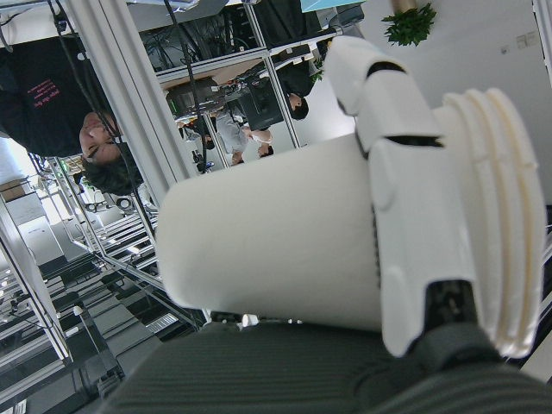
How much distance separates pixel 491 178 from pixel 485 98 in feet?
0.065

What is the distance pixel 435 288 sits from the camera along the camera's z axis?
76 millimetres

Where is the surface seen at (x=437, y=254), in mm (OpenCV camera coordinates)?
(31, 9, 76)

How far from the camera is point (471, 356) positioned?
0.068 metres

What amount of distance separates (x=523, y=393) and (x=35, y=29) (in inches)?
47.09

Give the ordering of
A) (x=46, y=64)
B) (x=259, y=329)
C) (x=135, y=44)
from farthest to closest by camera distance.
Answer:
(x=46, y=64), (x=135, y=44), (x=259, y=329)

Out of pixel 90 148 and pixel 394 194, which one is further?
pixel 90 148

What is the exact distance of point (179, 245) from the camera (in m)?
0.125

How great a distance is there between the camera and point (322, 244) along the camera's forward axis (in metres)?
0.102

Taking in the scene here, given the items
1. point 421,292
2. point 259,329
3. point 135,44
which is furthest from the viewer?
point 135,44

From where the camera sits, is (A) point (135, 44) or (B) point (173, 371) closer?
(B) point (173, 371)

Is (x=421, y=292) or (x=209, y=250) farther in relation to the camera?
(x=209, y=250)

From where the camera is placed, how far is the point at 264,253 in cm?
10.9

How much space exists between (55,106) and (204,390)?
1323 millimetres

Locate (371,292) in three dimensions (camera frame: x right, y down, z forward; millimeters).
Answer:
(23, 21, 100)

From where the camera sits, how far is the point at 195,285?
12.4 centimetres

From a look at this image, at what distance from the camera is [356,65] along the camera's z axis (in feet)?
0.353

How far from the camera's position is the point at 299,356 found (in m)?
0.093

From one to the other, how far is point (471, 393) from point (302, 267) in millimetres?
50

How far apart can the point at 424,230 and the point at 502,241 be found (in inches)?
0.82

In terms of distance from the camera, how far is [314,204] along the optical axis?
0.104m

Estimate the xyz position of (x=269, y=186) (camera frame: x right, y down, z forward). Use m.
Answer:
(-0.002, -0.007, 0.113)
